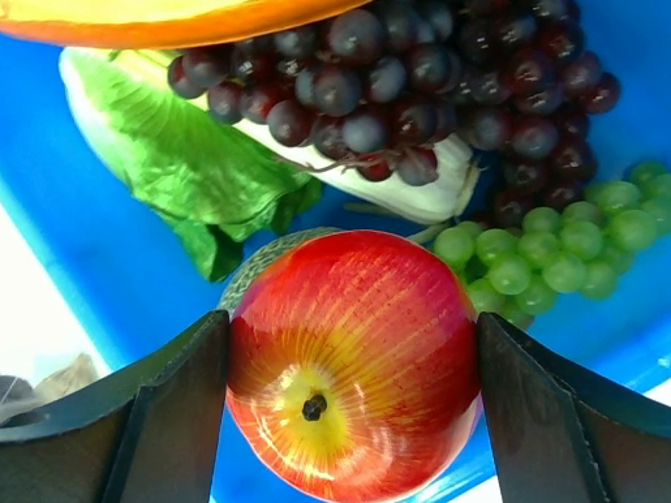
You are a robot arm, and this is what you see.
Operator: what depth is the surface at x=220, y=266 at
No need to be exact.
Robot: Roughly 0.30m from the viewpoint.
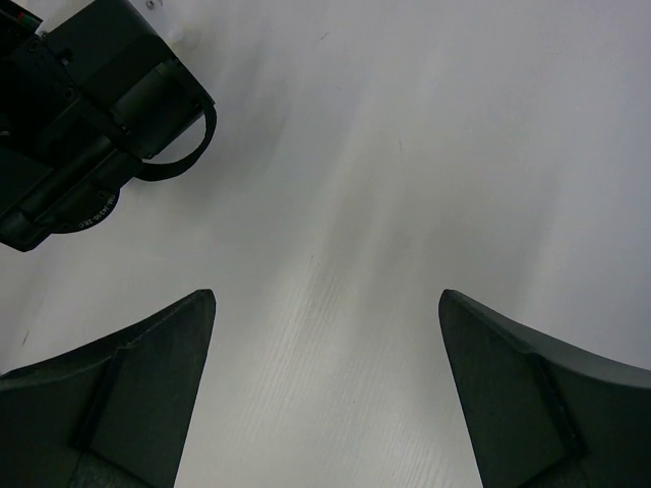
Operator: what depth is the surface at x=353, y=51 at
No need to be exact.
Robot: Roughly 0.32m from the viewpoint.
